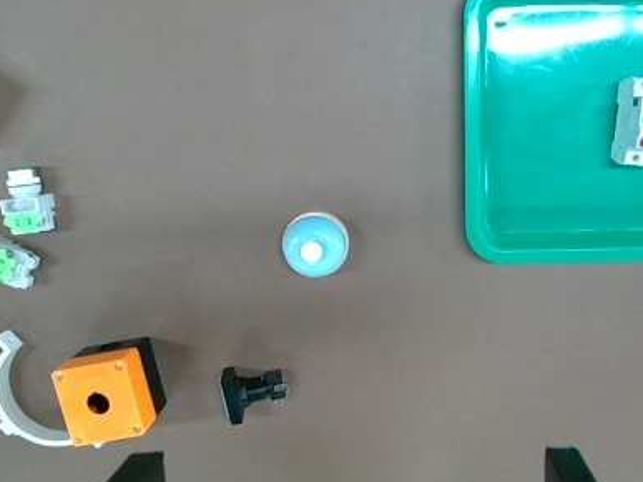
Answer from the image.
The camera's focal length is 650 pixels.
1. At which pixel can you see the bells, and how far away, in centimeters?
Can't see any bells
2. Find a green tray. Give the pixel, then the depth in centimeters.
x=527, y=225, 61.0 cm
